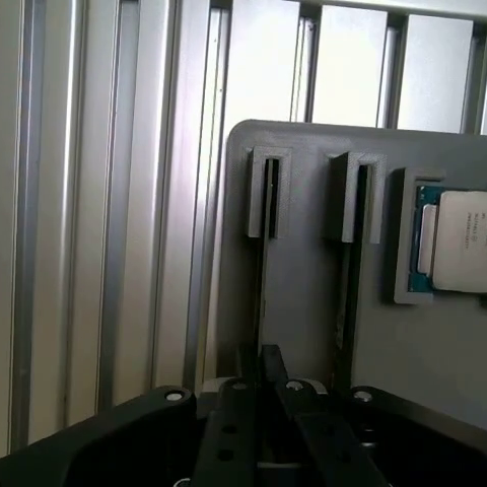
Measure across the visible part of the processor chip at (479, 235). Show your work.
Physical span ≈ 4.3 cm
Opposite edges: (474, 292), (483, 191)
Span in the image = √((483 - 474)² + (292 - 191)²) = 101 px
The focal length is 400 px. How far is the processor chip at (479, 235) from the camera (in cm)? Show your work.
Depth = focal length × physical span / span in the image = 400 × 4.3 / 101 = 17.0 cm
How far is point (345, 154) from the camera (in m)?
0.159
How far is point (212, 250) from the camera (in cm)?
18.1
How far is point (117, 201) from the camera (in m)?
0.178
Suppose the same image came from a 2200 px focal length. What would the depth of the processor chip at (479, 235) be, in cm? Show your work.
Depth = focal length × physical span / span in the image = 2200 × 4.3 / 101 = 93.7 cm
